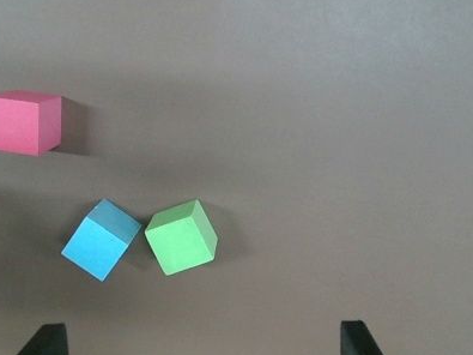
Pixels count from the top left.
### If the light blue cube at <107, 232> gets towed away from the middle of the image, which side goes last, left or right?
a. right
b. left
a

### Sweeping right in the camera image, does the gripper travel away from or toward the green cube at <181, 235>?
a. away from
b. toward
a

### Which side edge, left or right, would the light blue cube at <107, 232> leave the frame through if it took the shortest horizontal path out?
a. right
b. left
b

